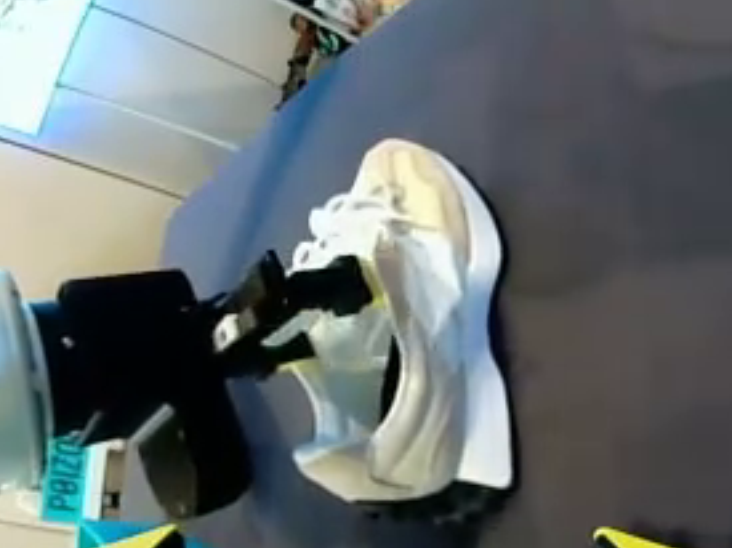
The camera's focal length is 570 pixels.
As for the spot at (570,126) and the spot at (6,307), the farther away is the spot at (570,126).
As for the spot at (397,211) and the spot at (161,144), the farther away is the spot at (161,144).
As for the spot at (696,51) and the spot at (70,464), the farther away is the spot at (70,464).
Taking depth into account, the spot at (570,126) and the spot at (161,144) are 232.2 cm apart.
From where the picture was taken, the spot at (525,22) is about 43.5 cm away.
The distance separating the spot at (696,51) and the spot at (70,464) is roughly 194.7 cm.
